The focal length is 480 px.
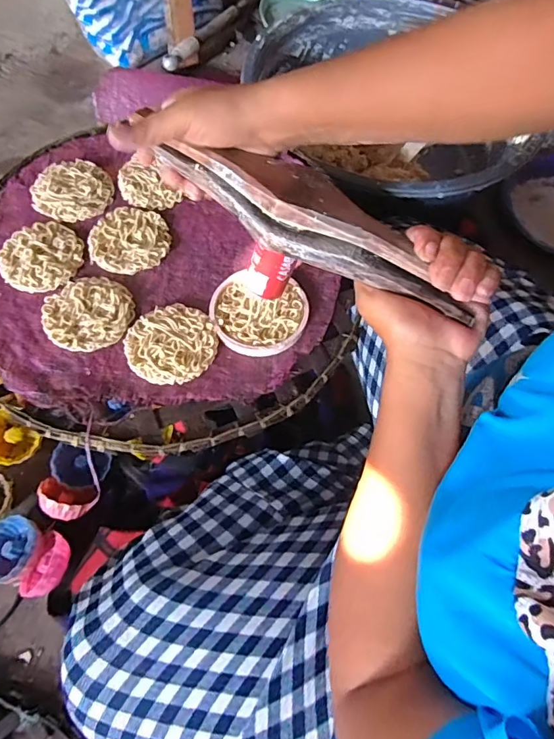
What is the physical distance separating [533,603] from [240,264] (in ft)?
1.156

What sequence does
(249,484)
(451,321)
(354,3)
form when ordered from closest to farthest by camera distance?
(451,321)
(249,484)
(354,3)

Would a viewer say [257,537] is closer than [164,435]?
No

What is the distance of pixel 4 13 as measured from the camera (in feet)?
2.509

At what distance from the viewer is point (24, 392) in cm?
39.0

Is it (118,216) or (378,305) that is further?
(118,216)

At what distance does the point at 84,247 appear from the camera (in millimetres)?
453

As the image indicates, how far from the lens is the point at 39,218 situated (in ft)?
1.542

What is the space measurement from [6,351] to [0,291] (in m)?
0.067

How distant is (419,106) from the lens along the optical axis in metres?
0.290

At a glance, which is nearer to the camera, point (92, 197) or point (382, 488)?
point (382, 488)

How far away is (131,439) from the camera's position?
1.251ft

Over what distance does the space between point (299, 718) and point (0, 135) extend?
0.928 meters

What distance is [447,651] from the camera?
0.243m

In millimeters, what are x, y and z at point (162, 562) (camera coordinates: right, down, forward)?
(-98, 159, 428)

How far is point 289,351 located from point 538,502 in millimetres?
238

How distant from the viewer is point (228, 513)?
0.462 metres

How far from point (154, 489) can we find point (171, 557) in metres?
0.146

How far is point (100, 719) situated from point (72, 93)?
3.103ft

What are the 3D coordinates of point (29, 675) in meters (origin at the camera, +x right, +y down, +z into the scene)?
(-0.246, 0.297, 0.508)

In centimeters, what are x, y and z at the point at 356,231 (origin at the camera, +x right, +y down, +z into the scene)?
(5.3, -9.4, 31.7)

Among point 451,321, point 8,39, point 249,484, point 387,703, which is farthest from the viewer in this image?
point 8,39

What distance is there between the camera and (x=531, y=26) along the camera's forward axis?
0.827 ft
